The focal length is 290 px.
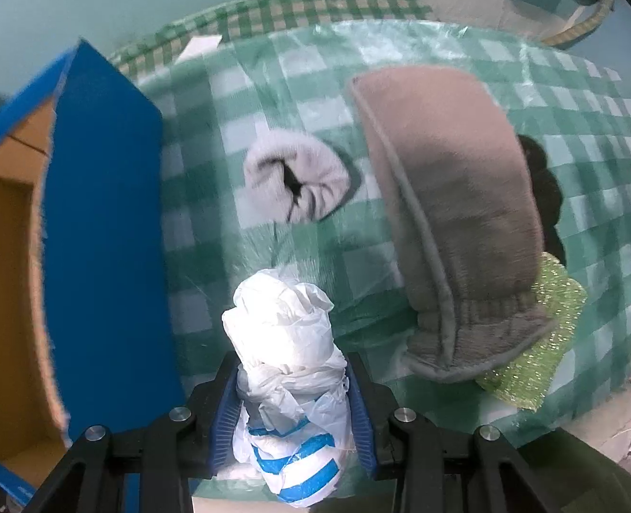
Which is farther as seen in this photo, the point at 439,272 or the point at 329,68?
the point at 329,68

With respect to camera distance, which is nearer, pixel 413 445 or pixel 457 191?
pixel 413 445

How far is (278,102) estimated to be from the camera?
20.0 centimetres

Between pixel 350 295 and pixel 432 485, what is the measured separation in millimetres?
137

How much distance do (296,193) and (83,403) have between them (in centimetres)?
15.1

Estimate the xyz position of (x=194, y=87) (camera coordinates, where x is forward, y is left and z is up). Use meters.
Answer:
(0.207, 0.100, 0.150)

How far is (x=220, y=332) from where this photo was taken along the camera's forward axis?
7.17 inches

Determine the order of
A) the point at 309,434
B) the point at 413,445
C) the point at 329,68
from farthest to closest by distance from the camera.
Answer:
the point at 329,68, the point at 309,434, the point at 413,445

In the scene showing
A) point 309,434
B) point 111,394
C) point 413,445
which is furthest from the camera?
point 111,394

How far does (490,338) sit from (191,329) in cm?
18.1

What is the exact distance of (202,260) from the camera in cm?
18.9

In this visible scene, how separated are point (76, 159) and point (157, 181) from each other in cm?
8.9

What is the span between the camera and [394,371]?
0.567ft

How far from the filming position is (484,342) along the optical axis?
4.55 inches

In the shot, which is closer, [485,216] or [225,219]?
[485,216]

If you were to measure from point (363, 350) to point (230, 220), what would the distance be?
0.122 m

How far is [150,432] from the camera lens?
5.9 cm

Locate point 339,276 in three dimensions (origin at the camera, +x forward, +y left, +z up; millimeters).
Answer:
(182, -15, -12)

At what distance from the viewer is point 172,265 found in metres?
0.189

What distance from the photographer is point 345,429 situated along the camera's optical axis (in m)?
0.089

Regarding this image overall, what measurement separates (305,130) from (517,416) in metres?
0.268

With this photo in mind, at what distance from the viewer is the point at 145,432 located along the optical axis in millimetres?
59

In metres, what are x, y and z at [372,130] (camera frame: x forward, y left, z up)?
(0.171, -0.037, 0.080)
